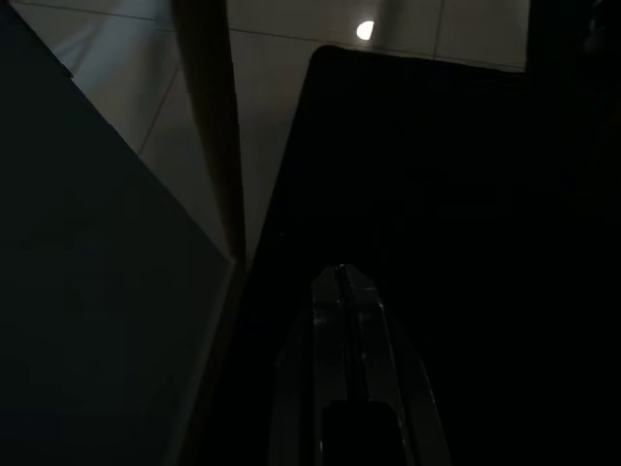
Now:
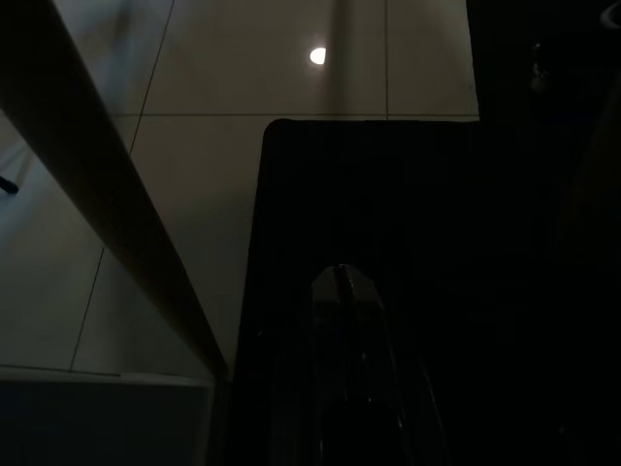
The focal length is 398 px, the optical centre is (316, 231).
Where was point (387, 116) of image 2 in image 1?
[434, 56]
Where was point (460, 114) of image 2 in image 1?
[506, 64]
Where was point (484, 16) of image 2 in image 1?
out of view
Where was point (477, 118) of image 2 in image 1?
[524, 70]
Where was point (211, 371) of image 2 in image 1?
[233, 253]
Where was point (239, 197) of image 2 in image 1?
[278, 112]
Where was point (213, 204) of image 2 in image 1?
[253, 115]
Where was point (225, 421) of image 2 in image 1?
[238, 306]
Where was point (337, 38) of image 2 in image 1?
out of view
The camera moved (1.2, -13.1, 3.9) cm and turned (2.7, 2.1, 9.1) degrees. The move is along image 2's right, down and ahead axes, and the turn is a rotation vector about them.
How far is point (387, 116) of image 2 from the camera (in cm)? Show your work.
Match in image 1: (434, 56)
Lens distortion: small
Corrected for the turn = (434, 56) rotated by (-2.7, -2.1, -9.1) degrees = (389, 65)
Disparity in y = 65 - 116 = -51 px
Pixels from centre = 65 - 231 = -166 px
Depth = (focal length · move down - pixels from centre · move ahead) / disparity = (398 · (-13.1) - (-166) · 3.9) / (-51) = (-5213.8 - (-647.4)) / (-51) = -4566.4 / (-51) = 89.5 cm
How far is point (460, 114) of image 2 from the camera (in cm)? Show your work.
Match in image 1: (506, 64)
Lens distortion: small
Corrected for the turn = (506, 64) rotated by (-2.7, -2.1, -9.1) degrees = (459, 62)
Disparity in y = 62 - 114 = -52 px
Pixels from centre = 62 - 231 = -169 px
Depth = (focal length · move down - pixels from centre · move ahead) / disparity = (398 · (-13.1) - (-169) · 3.9) / (-52) = (-5213.8 - (-659.1)) / (-52) = -4554.7 / (-52) = 87.6 cm
